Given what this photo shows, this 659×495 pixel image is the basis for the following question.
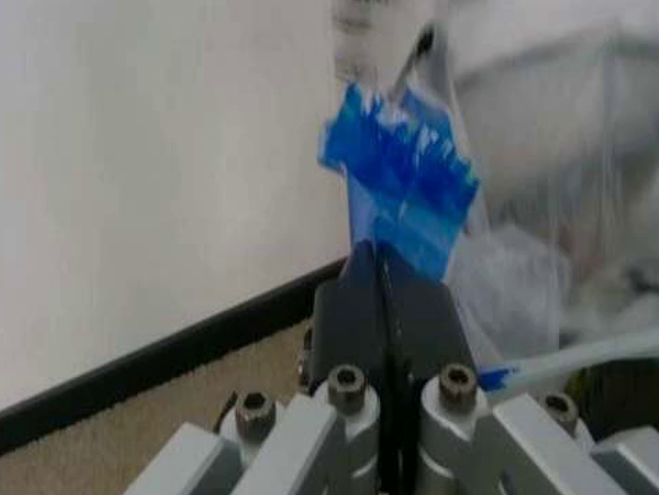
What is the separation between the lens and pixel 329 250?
23.16 inches

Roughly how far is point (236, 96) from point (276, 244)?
0.476 ft

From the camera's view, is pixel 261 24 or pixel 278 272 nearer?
pixel 261 24

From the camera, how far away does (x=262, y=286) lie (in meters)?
0.584

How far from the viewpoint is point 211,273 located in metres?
0.560

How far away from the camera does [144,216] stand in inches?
20.30

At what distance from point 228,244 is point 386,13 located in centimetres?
26.7

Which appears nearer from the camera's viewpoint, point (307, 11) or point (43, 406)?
point (307, 11)

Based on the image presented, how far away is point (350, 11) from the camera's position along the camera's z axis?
1.513ft

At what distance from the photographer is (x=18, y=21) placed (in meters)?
0.424

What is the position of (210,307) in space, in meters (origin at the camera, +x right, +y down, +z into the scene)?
(-0.151, 0.057, 0.577)

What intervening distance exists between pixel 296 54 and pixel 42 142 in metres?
0.268

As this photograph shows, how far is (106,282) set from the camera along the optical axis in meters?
0.532

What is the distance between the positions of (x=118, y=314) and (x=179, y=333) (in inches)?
2.92

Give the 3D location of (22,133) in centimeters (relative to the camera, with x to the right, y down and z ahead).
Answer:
(-30.6, -8.5, 45.7)

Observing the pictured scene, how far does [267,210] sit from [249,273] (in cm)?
6.9

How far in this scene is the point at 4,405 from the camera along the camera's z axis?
22.10 inches

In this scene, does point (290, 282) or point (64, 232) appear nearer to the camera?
point (64, 232)

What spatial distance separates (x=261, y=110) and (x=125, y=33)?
0.143m

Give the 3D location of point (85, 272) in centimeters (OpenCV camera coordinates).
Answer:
(-28.1, 2.2, 52.3)

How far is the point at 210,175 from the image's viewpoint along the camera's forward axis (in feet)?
1.694
